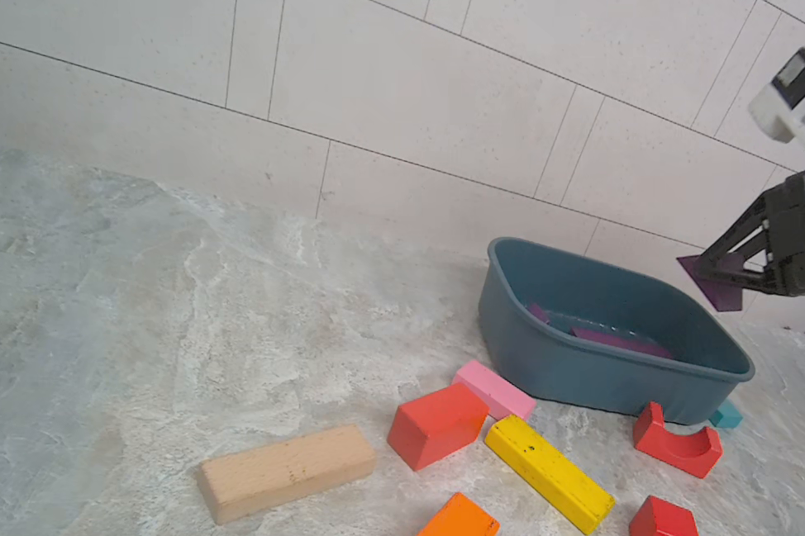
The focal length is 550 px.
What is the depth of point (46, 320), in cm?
34.5
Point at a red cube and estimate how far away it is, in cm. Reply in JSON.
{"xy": [663, 528], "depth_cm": 35.4}
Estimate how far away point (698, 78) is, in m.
0.686
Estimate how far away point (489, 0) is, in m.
0.566
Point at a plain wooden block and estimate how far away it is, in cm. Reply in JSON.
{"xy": [250, 481], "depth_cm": 28.7}
